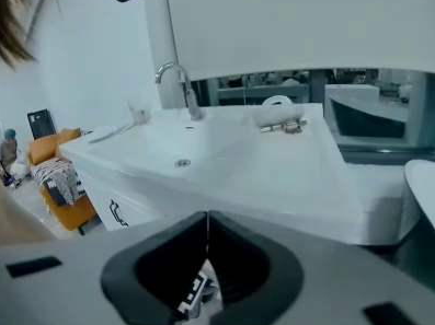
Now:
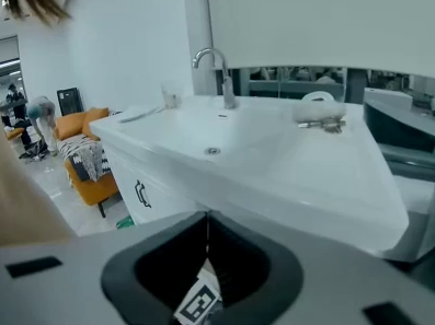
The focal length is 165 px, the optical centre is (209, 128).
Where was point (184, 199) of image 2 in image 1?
[158, 214]
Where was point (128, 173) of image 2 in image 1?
[102, 193]
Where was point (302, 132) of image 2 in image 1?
[265, 136]
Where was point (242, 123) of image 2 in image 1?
[209, 132]
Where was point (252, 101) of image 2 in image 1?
[217, 110]
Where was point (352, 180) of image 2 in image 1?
[309, 178]
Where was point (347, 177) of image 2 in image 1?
[305, 176]
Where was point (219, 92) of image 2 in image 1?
[186, 104]
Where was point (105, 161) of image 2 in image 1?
[79, 183]
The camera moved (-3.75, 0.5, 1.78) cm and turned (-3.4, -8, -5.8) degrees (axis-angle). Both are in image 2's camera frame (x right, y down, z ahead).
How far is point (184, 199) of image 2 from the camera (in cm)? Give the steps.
Same point in image 1: (158, 214)
Lens distortion: too large to triangulate
Depth by eye ≈ 41.3 cm
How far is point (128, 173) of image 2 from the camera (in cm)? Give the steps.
Same point in image 1: (102, 193)
Lens distortion: too large to triangulate
Depth by eye ≈ 62.7 cm
